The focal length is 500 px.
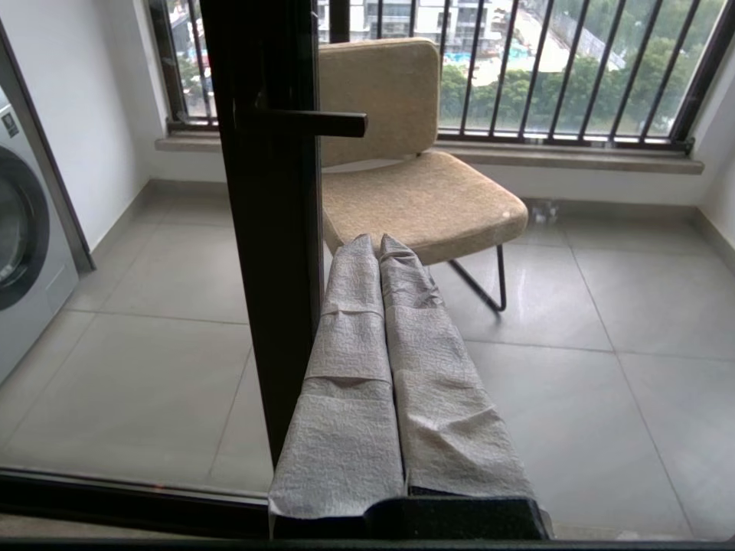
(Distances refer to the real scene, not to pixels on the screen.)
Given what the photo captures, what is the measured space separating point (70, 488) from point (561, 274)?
1699mm

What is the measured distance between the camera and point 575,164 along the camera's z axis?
6.943 ft

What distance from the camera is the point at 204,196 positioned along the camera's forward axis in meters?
2.216

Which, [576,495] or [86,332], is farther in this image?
[86,332]

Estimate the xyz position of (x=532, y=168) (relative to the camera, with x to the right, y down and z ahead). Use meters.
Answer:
(0.678, -0.441, 2.144)

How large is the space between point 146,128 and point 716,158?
2.365m

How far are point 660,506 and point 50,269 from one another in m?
1.868

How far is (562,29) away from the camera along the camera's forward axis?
6.279ft

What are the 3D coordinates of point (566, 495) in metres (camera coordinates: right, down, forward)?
(0.489, 0.547, 1.264)

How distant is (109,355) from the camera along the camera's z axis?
1.532m

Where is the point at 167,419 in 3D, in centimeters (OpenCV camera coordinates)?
(-56.9, 41.0, 137.1)

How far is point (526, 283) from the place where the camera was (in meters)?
1.867

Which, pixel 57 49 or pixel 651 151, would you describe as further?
pixel 651 151

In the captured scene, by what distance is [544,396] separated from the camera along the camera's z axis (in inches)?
59.12

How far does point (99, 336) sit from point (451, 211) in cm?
120.3

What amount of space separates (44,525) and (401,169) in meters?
1.444

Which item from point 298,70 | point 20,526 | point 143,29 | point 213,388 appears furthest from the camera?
point 143,29

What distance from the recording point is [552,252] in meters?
2.011

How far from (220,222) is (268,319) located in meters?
1.547

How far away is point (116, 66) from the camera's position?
6.377ft

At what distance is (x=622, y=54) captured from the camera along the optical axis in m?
1.968

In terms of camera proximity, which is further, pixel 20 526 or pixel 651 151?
pixel 651 151

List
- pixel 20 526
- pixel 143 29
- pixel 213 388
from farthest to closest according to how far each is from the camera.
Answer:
pixel 143 29 > pixel 213 388 > pixel 20 526
